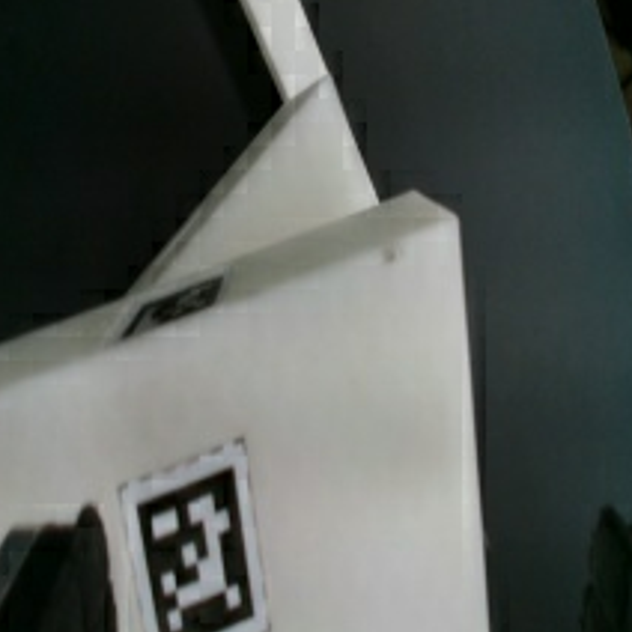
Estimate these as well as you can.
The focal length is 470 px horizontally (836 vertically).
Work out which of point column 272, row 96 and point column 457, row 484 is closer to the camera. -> point column 457, row 484
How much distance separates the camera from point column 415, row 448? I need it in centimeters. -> 10.0 centimeters
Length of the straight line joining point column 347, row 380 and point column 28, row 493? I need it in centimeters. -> 6.5 centimeters
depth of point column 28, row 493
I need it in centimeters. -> 9.5 centimeters
